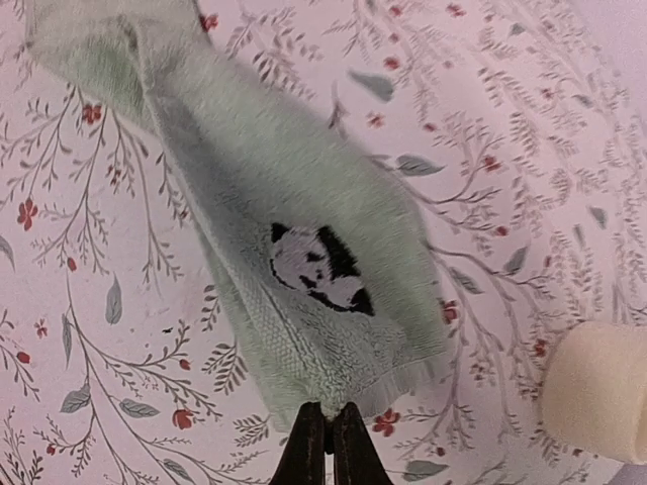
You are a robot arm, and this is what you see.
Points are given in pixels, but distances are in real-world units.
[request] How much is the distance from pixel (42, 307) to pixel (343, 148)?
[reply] 198 mm.
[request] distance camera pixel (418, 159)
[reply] 204 mm.
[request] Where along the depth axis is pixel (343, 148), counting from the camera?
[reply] 183 mm.
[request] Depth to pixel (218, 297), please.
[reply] 173 mm.
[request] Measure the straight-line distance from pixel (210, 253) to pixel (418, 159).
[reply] 134 mm.
